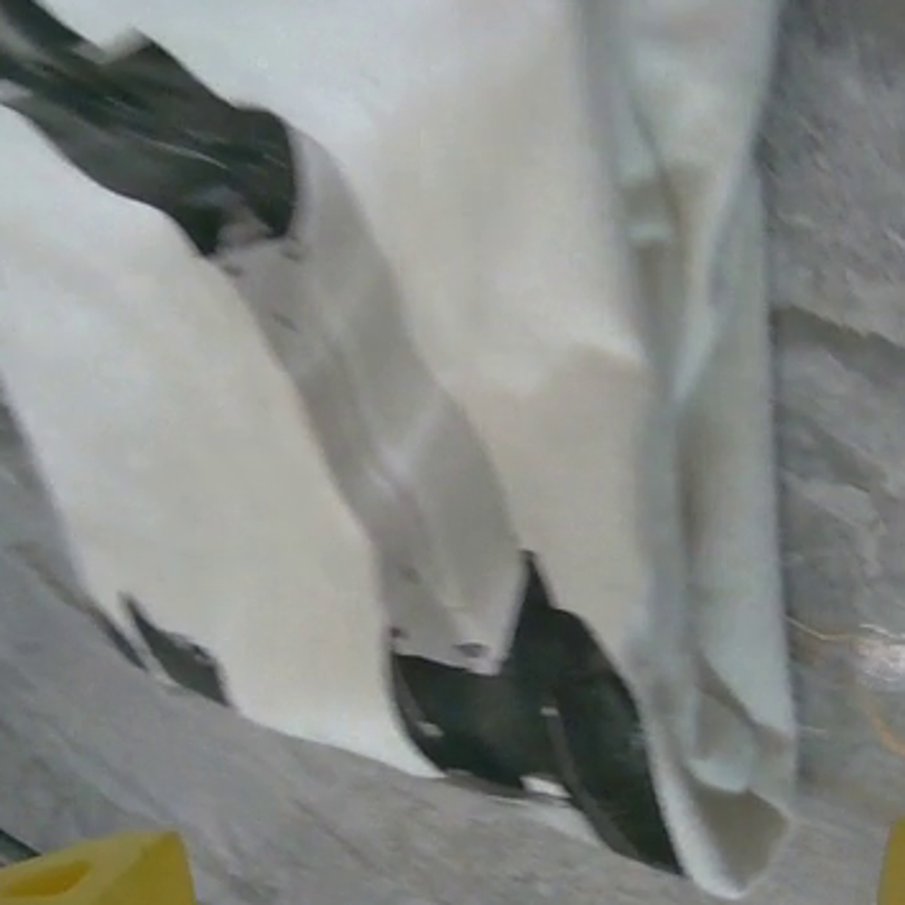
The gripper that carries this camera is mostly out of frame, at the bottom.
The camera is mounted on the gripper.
Question: How far is the white cloth near <526, 67> from my fingertips? In meters, please.
Answer: 0.102m.

